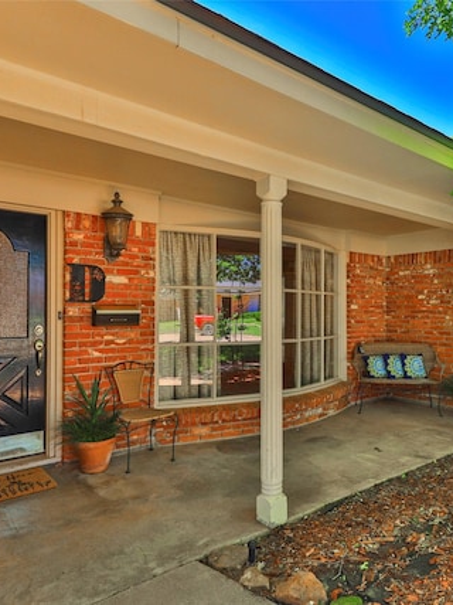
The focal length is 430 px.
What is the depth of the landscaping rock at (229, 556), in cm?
237.1
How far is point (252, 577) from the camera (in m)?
2.172
